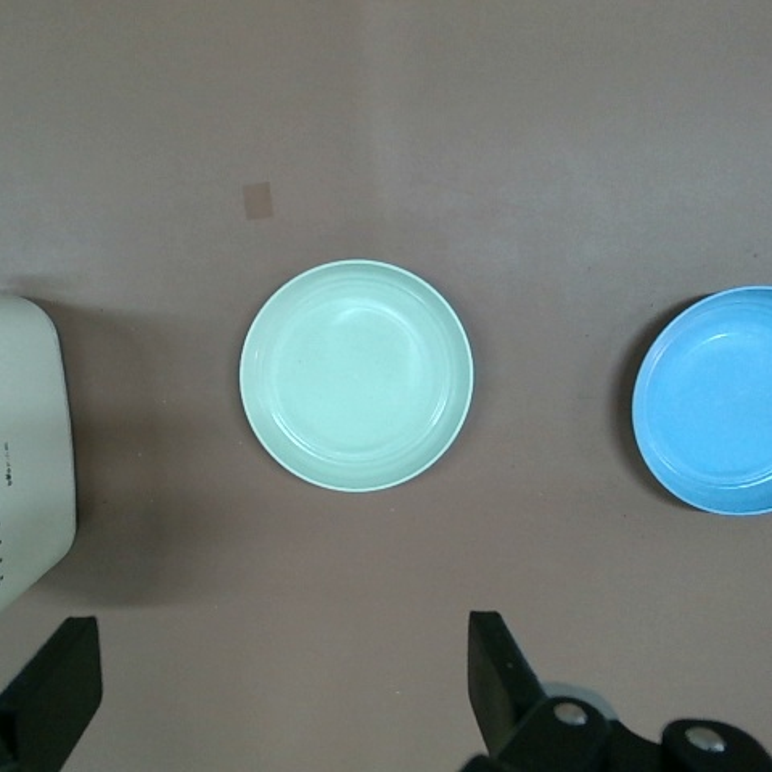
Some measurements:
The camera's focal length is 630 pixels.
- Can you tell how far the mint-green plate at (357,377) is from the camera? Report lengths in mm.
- 552 mm
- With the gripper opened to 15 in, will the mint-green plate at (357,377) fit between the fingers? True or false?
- True
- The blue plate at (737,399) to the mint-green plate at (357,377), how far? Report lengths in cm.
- 33.4 cm
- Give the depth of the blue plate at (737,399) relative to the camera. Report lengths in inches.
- 21.3 in
